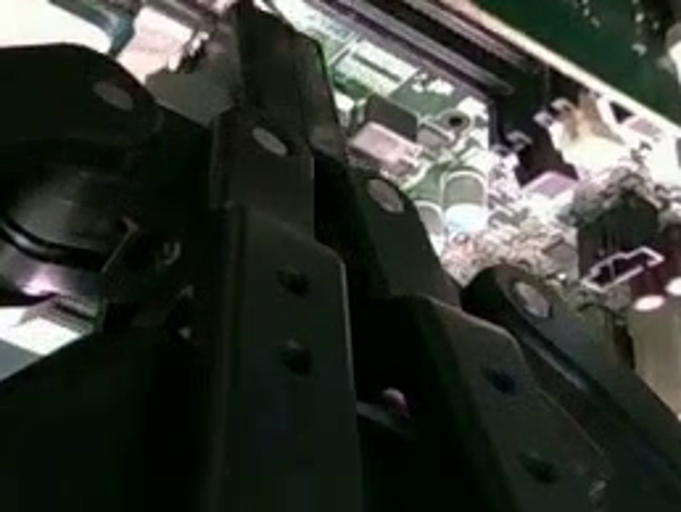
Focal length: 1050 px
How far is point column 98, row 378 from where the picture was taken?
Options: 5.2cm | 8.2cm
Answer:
8.2cm
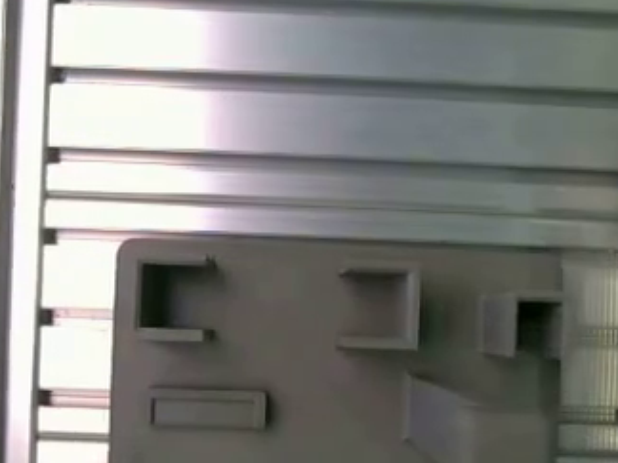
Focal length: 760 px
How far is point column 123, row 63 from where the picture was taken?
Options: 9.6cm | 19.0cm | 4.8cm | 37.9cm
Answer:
37.9cm
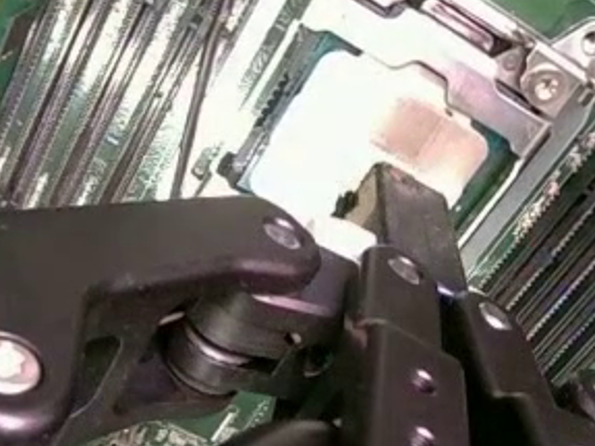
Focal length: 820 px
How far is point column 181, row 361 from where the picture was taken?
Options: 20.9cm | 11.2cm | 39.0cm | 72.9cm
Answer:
11.2cm
